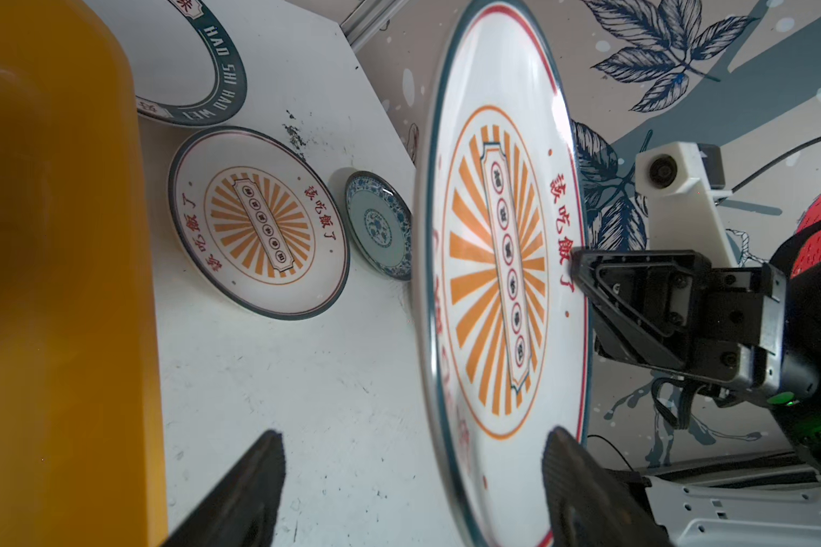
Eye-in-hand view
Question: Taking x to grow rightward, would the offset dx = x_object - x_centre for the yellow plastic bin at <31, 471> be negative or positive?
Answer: negative

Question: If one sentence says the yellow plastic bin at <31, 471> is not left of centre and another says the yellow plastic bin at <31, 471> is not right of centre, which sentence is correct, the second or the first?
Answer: the second

